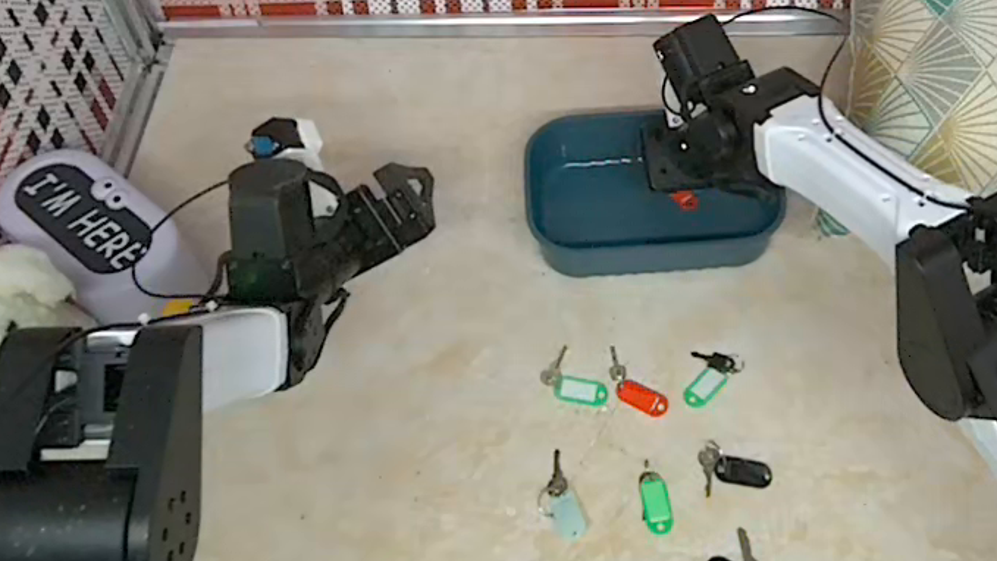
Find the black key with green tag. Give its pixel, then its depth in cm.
(707, 384), 95.7 cm
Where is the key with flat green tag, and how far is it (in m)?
(585, 392), 0.952 m
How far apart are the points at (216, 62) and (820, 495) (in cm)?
80.3
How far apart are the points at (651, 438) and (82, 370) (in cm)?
50.9
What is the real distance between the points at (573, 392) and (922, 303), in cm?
39.2
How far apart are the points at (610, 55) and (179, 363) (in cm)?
77.5
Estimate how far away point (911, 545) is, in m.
0.866
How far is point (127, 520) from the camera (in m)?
0.478
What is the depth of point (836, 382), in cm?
95.6
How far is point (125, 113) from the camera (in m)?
1.229
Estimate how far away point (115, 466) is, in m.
0.492
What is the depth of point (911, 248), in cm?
66.5
